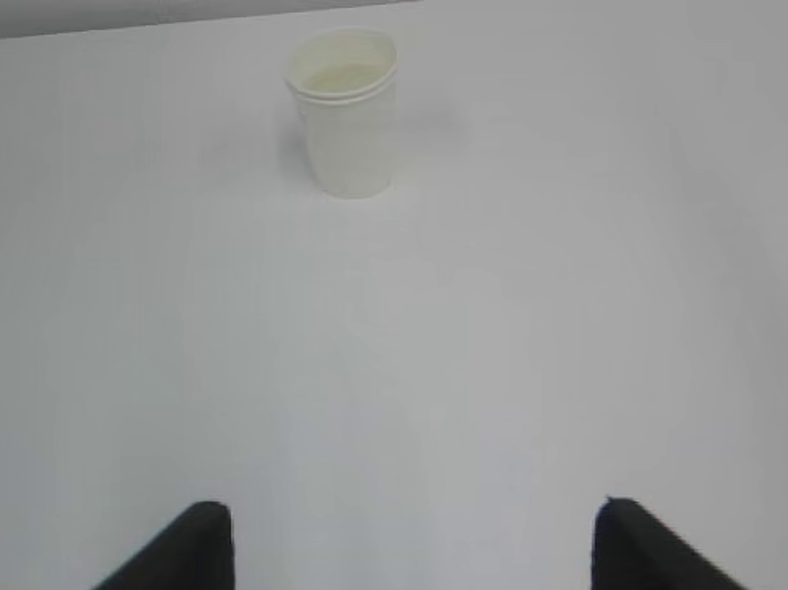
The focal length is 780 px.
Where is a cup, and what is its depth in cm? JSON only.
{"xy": [340, 75], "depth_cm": 50.3}
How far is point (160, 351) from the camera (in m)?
0.445
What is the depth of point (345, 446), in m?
0.403
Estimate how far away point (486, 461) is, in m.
0.395
